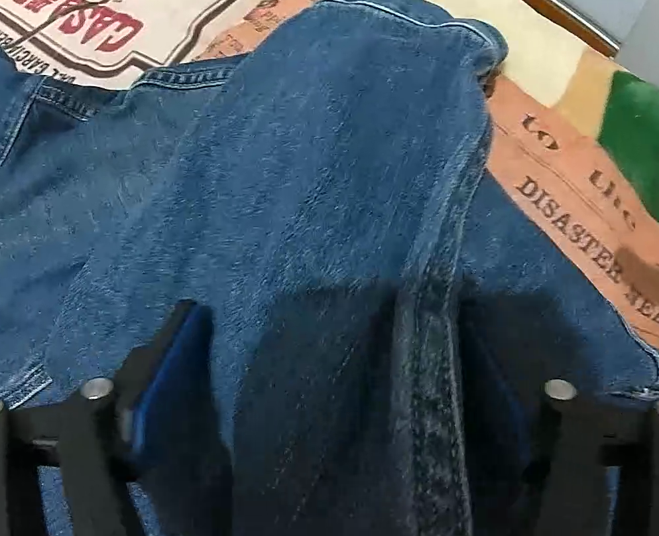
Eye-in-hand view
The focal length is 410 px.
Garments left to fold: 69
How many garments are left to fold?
69 garments
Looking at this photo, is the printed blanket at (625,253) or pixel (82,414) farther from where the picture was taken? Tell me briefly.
the printed blanket at (625,253)
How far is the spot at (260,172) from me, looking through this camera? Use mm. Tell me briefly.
Maybe 132 millimeters.
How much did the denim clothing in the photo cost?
The photo can't show what the denim clothing cost, so I can't tell.
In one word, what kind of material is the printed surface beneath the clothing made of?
Fabric
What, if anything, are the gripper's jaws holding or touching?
The jaws are open over the blue fabric and don't appear to be gripping anything, though they may be touching it.
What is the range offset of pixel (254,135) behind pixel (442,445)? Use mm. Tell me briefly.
37 millimeters behind.
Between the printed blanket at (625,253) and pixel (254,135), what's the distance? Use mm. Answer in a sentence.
It comes to 173 millimeters.
